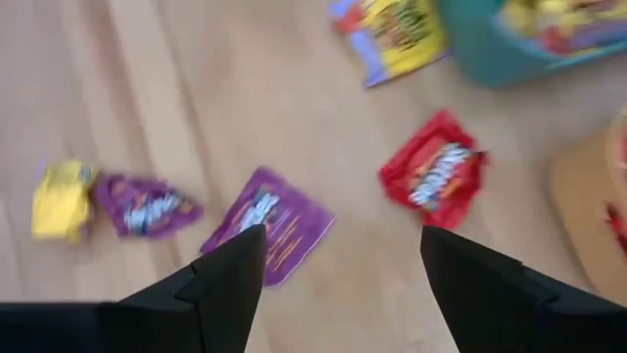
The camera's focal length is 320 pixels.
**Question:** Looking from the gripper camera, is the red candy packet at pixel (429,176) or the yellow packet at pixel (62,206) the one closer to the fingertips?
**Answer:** The red candy packet.

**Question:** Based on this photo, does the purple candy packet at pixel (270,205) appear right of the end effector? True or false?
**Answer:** False.

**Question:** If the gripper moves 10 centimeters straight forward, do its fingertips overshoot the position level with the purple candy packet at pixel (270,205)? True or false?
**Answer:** False.

